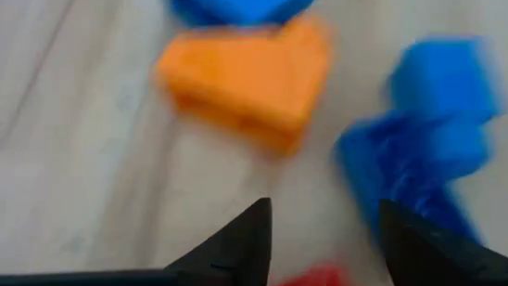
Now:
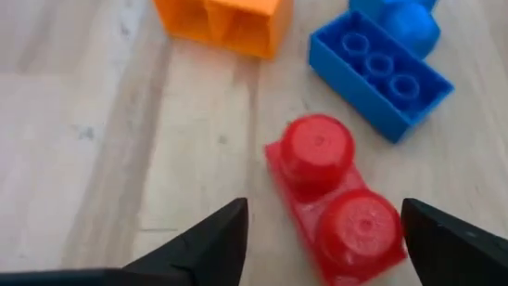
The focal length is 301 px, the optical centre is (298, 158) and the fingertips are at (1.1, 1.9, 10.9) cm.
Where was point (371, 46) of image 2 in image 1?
[408, 163]
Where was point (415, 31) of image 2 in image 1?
[461, 155]
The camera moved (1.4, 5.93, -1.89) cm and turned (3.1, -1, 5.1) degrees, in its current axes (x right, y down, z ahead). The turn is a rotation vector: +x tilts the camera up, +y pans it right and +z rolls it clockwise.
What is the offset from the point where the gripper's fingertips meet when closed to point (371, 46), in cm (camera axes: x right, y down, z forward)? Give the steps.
In image 1: (408, 163)
Lens distortion: small
Corrected for the turn = (408, 163) rotated by (-3.1, 1, -5.1) degrees = (415, 169)
Disparity in y = 169 - 46 = 123 px
Pixels from centre = 169 - 158 = 11 px
Depth = (focal length * move down - pixels from centre * move ahead) / disparity = (301 * 5.93 - 11 * (-1.89)) / 123 = (1784.93 - (-20.79)) / 123 = 1805.72 / 123 = 14.7 cm
Right of the camera = (x - centre x) * depth / focal length = (371 - 298) * 14.7 / 301 = 3.6 cm
Down from the camera = (y - centre y) * depth / focal length = (46 - 158) * 14.7 / 301 = -5.5 cm
Offset = (right, down, depth) - fingertips = (3.6, -5.5, 14.7) - (1.1, 1.9, 10.9) = (2.5, -7.4, 3.8) cm
Between the fingers? no
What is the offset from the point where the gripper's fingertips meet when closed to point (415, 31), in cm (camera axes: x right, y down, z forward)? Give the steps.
In image 1: (461, 155)
Lens distortion: small
Corrected for the turn = (461, 155) rotated by (-3.1, 1, -5.1) degrees = (468, 156)
Disparity in y = 156 - 31 = 125 px
Pixels from centre = 156 - 158 = -2 px
Depth = (focal length * move down - pixels from centre * move ahead) / disparity = (301 * 5.93 - (-2) * (-1.89)) / 125 = (1784.93 - 3.78) / 125 = 1781.15 / 125 = 14.2 cm
Right of the camera = (x - centre x) * depth / focal length = (415 - 298) * 14.2 / 301 = 5.5 cm
Down from the camera = (y - centre y) * depth / focal length = (31 - 158) * 14.2 / 301 = -6.0 cm
Offset = (right, down, depth) - fingertips = (5.5, -6.0, 14.2) - (1.1, 1.9, 10.9) = (4.4, -7.9, 3.3) cm
Between the fingers? no
